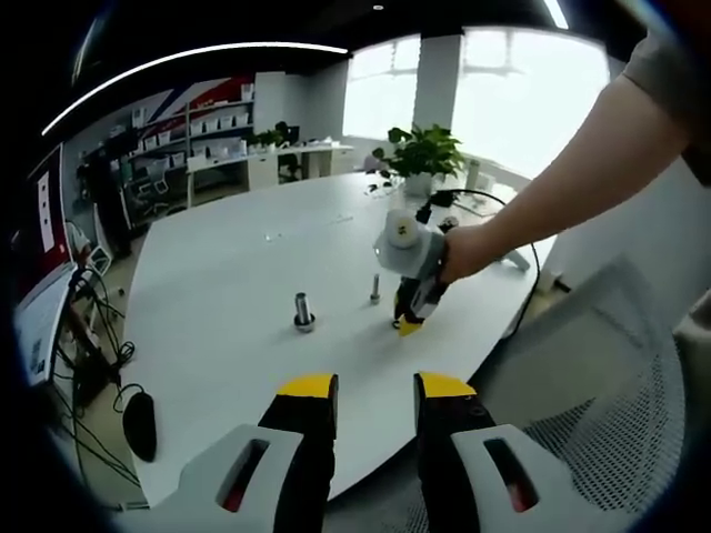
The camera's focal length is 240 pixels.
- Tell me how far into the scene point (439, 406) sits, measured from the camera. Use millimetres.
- Looks like 78 mm.
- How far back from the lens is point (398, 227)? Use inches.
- I'd say 9.9 in.
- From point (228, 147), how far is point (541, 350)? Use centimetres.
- It's about 390.5 cm.
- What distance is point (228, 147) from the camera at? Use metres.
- Roughly 2.673 m.
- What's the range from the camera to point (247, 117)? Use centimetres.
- About 395.5 cm.
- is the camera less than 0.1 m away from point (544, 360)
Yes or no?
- no
